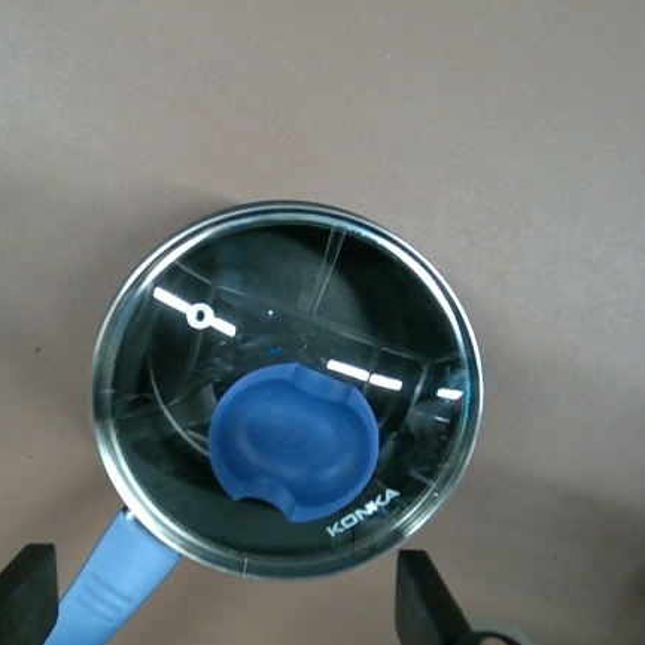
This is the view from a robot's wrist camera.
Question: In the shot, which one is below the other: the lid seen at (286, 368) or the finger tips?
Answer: The finger tips

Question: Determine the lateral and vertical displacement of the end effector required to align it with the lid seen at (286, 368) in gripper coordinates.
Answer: Right 1.8 centimetres / up 5.7 centimetres

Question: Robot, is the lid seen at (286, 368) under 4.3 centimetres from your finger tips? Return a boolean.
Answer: False

